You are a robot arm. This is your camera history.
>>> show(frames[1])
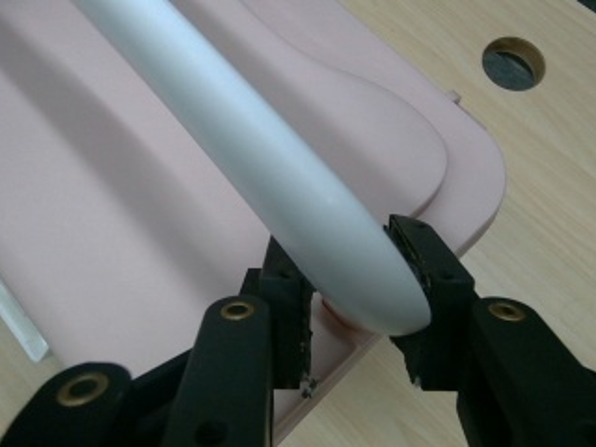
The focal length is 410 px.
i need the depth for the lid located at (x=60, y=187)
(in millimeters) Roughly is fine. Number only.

124

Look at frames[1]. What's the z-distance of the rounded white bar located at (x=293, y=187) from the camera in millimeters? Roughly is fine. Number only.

61

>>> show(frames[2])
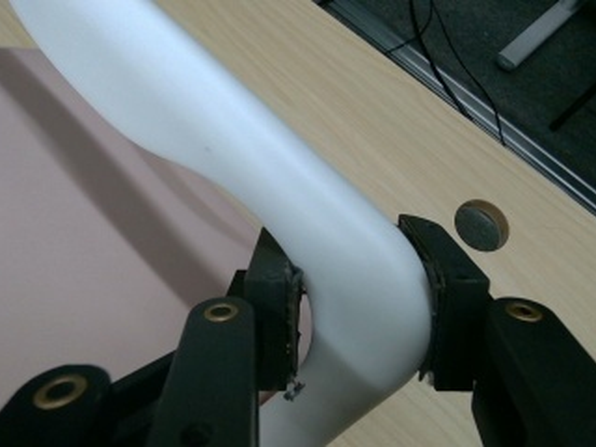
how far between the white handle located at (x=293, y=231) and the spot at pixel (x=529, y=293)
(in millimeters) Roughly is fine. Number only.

322

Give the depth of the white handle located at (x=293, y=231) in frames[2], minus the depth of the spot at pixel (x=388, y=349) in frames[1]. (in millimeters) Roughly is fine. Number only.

-177

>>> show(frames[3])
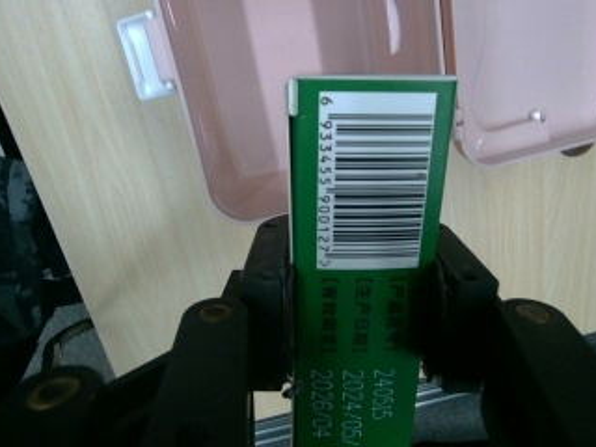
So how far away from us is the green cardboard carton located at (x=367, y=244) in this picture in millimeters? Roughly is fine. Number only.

80

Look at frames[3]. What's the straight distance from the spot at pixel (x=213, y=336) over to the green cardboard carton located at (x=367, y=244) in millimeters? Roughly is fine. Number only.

34

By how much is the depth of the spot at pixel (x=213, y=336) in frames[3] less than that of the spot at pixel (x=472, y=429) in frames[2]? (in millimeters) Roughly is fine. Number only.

225

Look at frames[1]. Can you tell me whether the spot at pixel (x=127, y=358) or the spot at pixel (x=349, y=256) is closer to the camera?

spot at pixel (x=349, y=256)

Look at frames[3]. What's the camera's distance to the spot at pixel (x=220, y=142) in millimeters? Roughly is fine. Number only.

365

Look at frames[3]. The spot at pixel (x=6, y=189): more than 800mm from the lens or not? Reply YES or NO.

NO

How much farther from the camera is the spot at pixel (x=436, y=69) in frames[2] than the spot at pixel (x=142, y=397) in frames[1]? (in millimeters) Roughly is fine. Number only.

1171

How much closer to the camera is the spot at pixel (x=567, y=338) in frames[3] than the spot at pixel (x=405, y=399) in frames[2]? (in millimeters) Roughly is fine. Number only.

234

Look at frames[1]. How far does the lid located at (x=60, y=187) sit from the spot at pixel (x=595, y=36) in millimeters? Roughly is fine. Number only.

391

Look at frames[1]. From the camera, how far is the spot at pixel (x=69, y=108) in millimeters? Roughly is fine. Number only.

137

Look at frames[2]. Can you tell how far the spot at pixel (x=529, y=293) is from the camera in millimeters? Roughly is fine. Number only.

331

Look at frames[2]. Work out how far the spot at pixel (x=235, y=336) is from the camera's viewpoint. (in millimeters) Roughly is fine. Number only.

65

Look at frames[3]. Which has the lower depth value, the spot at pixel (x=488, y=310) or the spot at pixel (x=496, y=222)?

spot at pixel (x=488, y=310)

